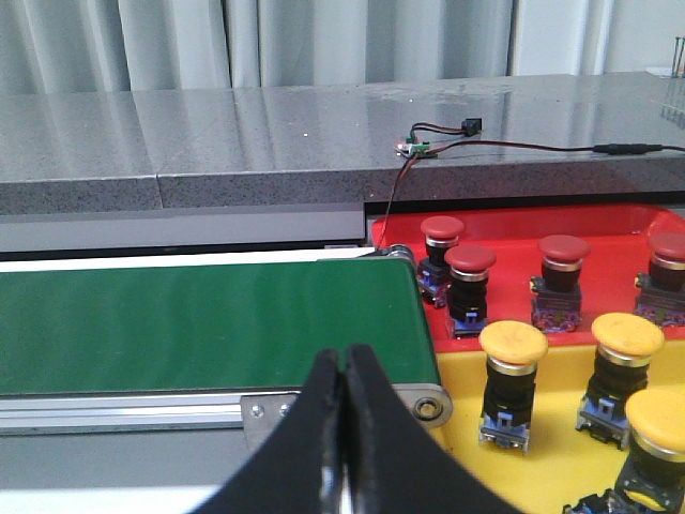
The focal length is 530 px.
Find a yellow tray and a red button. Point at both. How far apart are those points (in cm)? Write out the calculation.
Yellow tray: pixel (567, 466), depth ≈ 31.7 cm
Red button: pixel (465, 257), depth ≈ 40.1 cm
Offset in the image plane ≈ 12.9 cm
Depth offset = 40.1 − 31.7 = 8.4 cm
Distance = √(offset in the image plane² + depth offset²) = √(12.9² + 8.4²) = 15.4 cm
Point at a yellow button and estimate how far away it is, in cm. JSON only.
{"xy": [510, 342], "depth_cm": 30.5}
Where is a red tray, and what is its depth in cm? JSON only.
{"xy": [617, 230], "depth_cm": 59.7}
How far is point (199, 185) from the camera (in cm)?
56.5
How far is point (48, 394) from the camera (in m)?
0.297
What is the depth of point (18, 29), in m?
1.127
